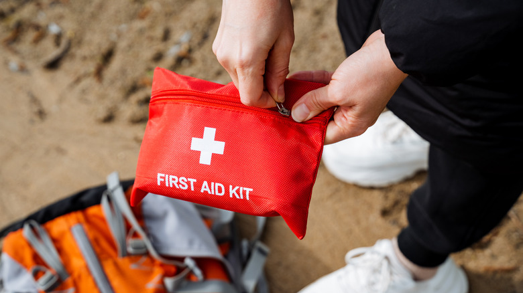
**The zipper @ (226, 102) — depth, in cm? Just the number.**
51.3

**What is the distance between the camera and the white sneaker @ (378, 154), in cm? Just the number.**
86.6

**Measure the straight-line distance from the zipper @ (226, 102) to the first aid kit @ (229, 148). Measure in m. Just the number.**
0.052

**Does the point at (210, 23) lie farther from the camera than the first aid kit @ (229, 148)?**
Yes

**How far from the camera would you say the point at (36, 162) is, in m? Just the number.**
1.005

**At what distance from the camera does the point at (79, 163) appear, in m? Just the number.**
0.989

